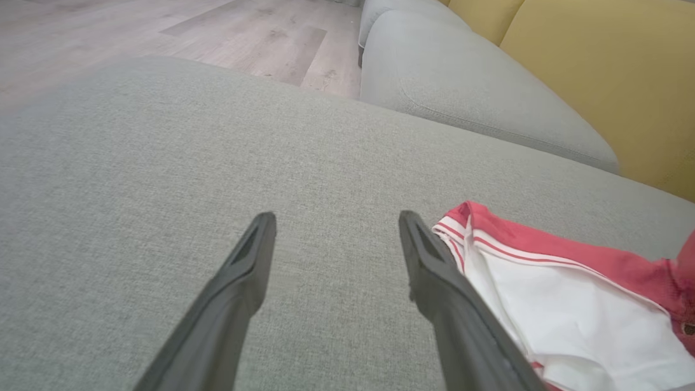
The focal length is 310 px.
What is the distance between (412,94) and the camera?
65.6cm

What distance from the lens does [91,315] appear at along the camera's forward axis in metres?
0.16

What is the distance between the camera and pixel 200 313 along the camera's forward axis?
66 millimetres

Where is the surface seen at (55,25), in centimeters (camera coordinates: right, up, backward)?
(-124.1, 72.5, -121.3)

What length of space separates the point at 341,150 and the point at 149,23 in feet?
5.63

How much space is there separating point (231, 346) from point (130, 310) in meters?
0.14

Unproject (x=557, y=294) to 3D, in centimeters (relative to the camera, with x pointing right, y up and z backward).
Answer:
(15.0, -7.1, -22.4)

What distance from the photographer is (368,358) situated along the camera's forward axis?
0.593ft

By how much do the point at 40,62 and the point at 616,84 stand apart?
1783mm

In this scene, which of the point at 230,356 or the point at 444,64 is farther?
the point at 444,64

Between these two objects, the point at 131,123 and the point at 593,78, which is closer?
the point at 131,123

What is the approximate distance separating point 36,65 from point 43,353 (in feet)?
4.37

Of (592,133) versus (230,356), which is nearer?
(230,356)

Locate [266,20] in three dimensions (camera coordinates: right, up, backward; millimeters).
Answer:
(-540, 1163, -2026)

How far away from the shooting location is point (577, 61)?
0.98 m

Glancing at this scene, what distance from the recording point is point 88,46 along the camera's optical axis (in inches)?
45.30

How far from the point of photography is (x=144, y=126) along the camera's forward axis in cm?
28.0

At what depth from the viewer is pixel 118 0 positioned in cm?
163.2

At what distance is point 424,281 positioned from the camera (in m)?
0.08

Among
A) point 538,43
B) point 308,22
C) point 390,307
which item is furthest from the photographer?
point 308,22

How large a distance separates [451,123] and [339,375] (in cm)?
56.5

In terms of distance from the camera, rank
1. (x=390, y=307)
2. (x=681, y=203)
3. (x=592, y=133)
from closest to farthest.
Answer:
(x=390, y=307)
(x=681, y=203)
(x=592, y=133)

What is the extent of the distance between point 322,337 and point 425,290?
0.392 ft
